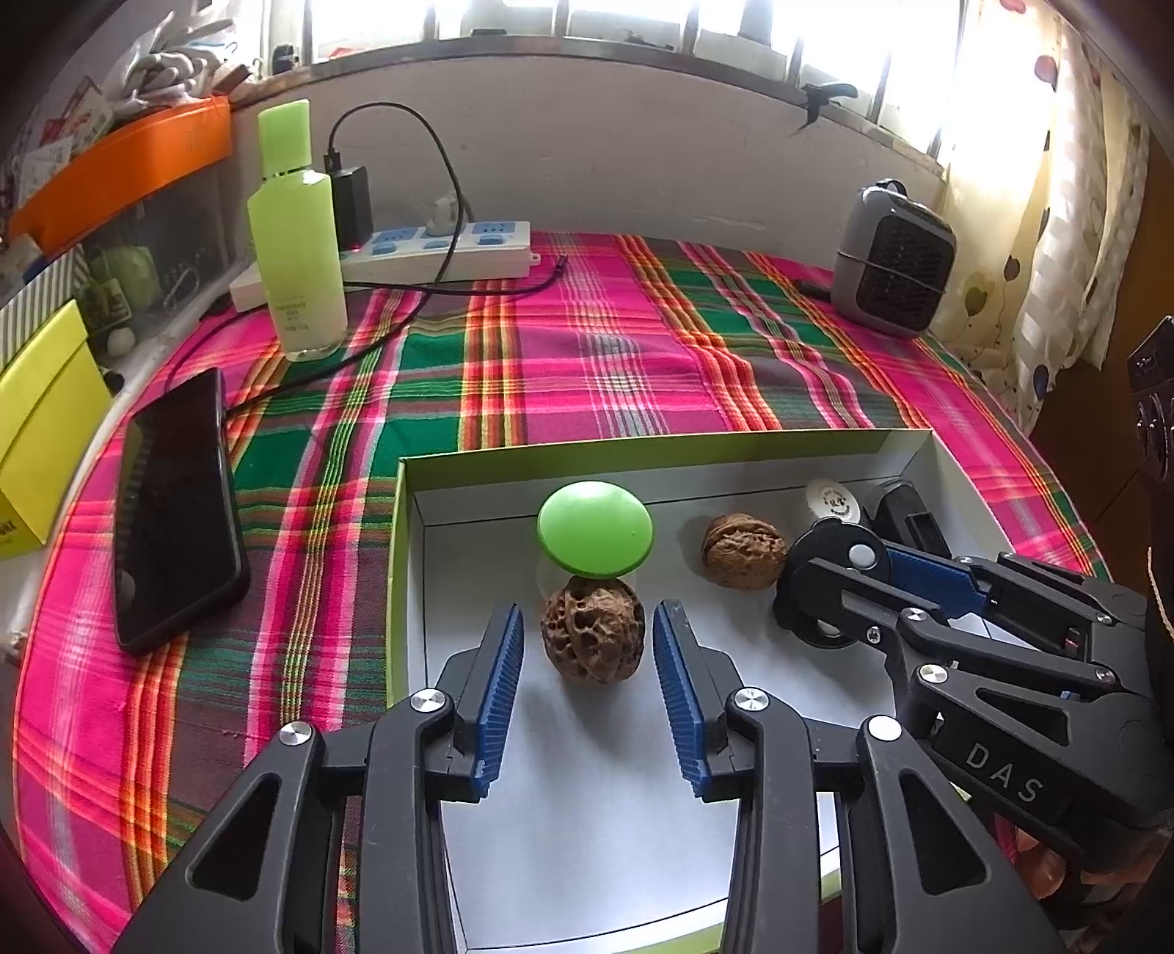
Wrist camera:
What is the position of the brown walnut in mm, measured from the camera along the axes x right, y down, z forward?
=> 2, 36, 112
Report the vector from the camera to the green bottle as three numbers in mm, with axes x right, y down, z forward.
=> -150, -133, 171
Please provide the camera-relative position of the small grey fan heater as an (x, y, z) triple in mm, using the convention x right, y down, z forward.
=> 257, -204, 277
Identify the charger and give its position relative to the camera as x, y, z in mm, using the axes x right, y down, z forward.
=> -174, -216, 252
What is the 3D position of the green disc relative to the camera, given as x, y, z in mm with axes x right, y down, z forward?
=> 2, 8, 126
